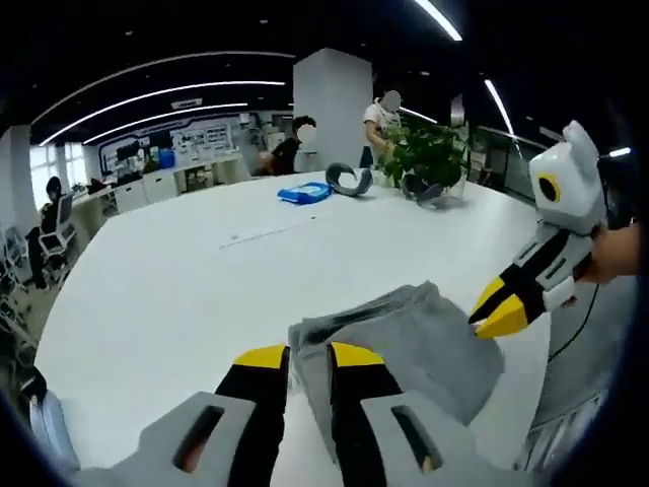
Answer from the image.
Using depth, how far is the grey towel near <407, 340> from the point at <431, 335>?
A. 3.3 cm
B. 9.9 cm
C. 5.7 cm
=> A. 3.3 cm
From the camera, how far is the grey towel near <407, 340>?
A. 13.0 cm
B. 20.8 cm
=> B. 20.8 cm
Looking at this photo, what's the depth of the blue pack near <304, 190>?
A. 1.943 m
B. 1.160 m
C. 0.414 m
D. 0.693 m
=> D. 0.693 m
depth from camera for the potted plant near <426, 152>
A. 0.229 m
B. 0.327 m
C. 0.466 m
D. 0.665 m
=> D. 0.665 m
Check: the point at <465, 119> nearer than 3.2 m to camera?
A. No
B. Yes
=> B. Yes
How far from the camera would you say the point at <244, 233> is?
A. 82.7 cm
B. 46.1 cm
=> B. 46.1 cm
